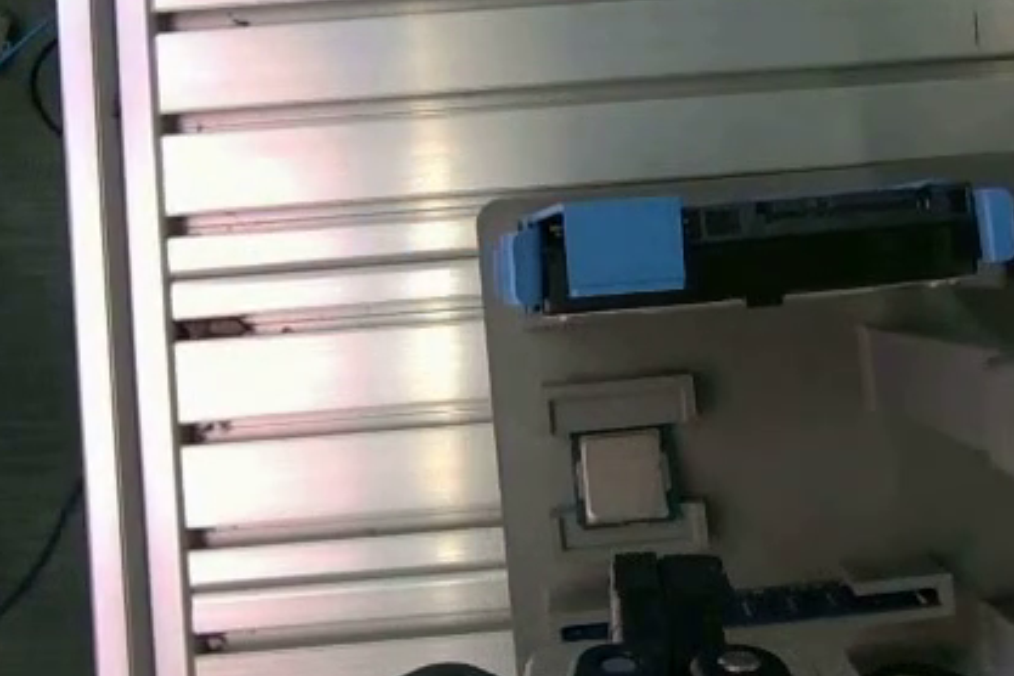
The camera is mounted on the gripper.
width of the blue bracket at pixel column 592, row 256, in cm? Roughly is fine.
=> 3 cm
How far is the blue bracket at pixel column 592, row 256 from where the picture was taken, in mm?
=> 214 mm
